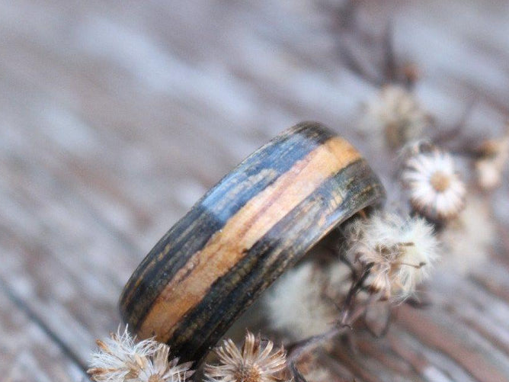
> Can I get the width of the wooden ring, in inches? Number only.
0.3
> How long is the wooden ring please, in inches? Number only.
0.8
